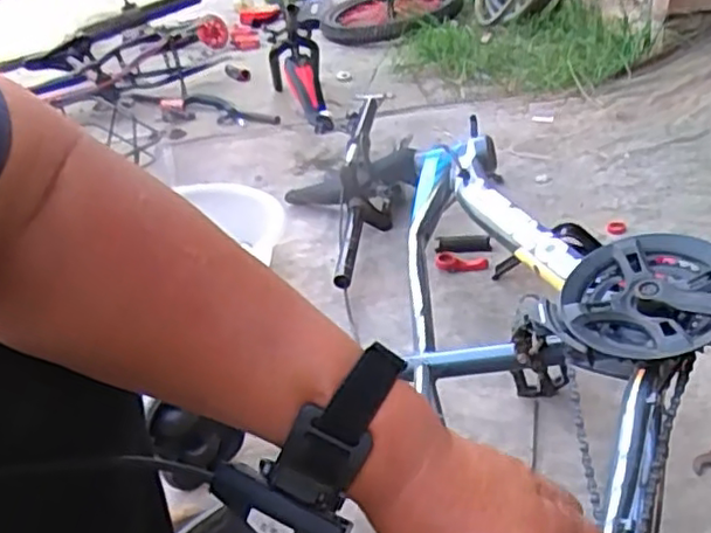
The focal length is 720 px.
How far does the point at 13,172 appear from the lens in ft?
0.956

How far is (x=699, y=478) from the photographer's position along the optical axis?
77.2 centimetres

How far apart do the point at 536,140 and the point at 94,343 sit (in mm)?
1405

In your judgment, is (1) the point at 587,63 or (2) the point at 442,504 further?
(1) the point at 587,63

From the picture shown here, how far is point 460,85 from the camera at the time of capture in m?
1.938

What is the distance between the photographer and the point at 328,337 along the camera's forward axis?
34.3cm

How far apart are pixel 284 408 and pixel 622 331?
0.459 metres

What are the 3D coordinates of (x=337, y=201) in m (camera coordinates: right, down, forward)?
(-0.029, -0.122, 1.433)

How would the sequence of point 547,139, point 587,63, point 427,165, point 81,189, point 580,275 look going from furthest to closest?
point 587,63, point 547,139, point 427,165, point 580,275, point 81,189

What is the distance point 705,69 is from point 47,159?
1630 millimetres

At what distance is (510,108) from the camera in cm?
180.3

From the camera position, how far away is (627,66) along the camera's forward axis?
5.839 ft

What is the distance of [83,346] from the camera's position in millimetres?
327

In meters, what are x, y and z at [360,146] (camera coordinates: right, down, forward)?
(0.016, -0.223, 1.403)

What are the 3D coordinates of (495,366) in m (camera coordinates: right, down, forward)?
(0.156, 0.111, 0.779)

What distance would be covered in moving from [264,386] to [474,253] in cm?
95.2

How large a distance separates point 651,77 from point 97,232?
5.397ft

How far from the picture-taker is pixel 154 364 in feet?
1.077

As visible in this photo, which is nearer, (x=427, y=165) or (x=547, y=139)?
(x=427, y=165)

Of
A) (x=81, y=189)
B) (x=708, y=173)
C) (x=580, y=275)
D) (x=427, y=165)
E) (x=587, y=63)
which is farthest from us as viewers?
(x=587, y=63)

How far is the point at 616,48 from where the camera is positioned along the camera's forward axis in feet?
5.869

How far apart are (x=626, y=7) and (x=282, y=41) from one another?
884 millimetres

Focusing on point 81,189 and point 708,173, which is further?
point 708,173
